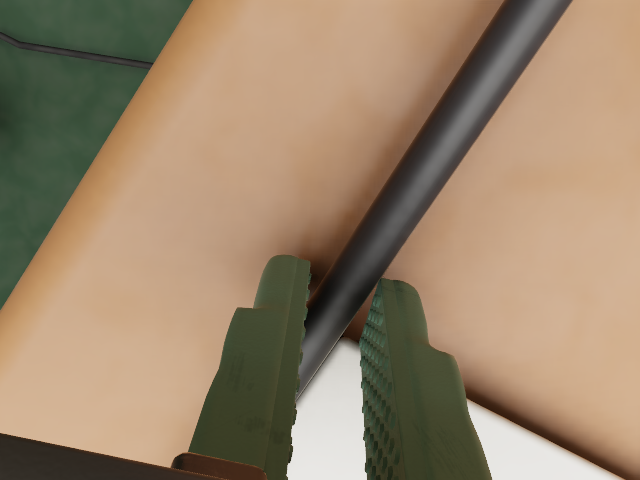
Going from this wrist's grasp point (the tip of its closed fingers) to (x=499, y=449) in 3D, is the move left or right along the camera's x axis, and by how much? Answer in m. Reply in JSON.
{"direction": "right", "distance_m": 0.046}

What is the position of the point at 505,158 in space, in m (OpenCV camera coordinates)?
(0.046, -0.020, 0.148)

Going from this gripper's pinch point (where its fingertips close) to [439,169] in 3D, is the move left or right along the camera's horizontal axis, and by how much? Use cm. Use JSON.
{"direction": "right", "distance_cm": 2.2}

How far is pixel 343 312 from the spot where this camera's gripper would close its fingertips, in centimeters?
0.7

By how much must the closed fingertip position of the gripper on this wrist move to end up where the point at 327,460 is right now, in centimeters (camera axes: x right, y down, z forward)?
(-0.2, 4.6, 1.5)

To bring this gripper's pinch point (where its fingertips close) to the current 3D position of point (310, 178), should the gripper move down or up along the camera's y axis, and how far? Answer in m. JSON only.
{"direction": "up", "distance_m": 0.031}

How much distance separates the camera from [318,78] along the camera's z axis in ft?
0.47

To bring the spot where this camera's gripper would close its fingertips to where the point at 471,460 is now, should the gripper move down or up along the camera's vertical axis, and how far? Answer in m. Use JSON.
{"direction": "down", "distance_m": 0.019}

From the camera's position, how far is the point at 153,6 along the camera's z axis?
0.83 meters

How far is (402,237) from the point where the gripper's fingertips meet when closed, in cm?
2.6

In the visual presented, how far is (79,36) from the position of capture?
84.8 centimetres

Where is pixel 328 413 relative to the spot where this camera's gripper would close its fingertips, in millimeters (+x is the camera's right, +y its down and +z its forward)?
(-2, 31, 9)

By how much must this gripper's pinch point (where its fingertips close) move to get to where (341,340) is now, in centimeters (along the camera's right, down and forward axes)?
(0.1, 1.0, 0.1)

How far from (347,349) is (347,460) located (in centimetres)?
3.7

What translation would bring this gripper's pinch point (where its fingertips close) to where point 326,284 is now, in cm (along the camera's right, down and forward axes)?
(-0.2, -0.5, -0.6)

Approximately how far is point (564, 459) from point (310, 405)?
73mm

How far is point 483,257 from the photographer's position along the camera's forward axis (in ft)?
0.52

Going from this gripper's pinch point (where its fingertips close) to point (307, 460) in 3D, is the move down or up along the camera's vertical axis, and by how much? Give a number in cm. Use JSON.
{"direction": "down", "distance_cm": 4.6}

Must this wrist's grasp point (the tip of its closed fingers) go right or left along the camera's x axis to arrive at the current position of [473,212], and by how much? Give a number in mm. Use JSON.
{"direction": "right", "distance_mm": 36}
